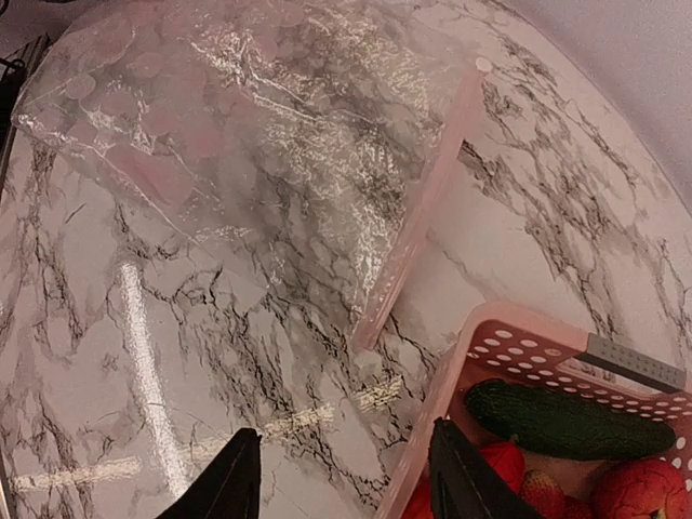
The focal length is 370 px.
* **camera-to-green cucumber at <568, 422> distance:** 17.0 centimetres
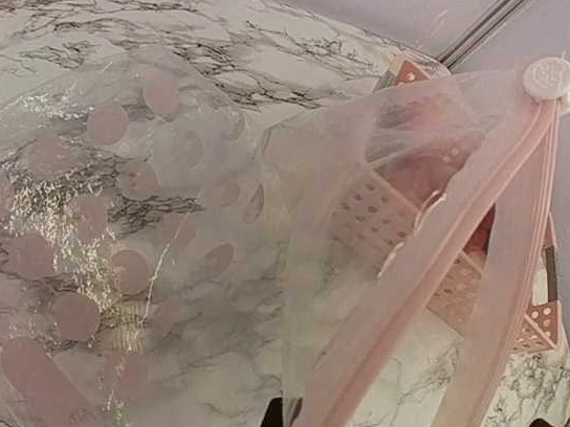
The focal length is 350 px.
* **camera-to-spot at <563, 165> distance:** 48.5 centimetres
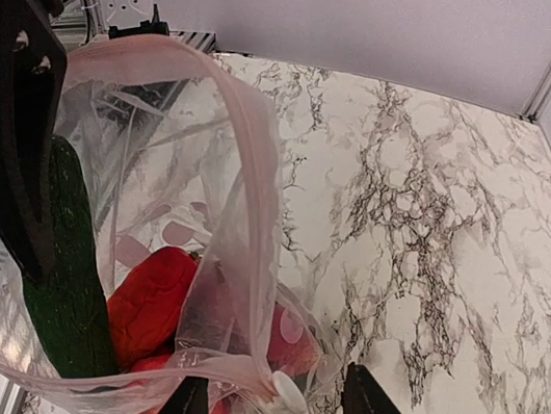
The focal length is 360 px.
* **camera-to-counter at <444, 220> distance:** 44.0 centimetres
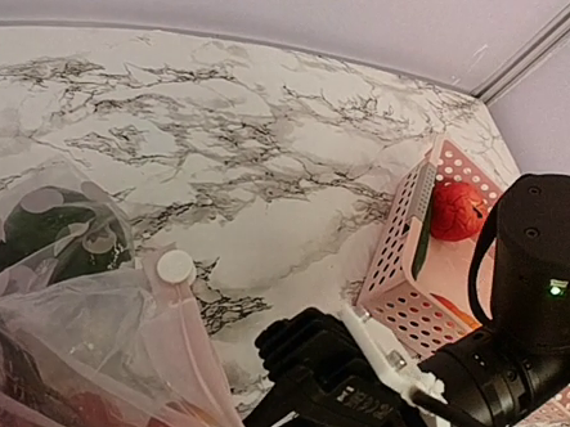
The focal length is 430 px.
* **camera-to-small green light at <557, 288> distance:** 14.1 centimetres
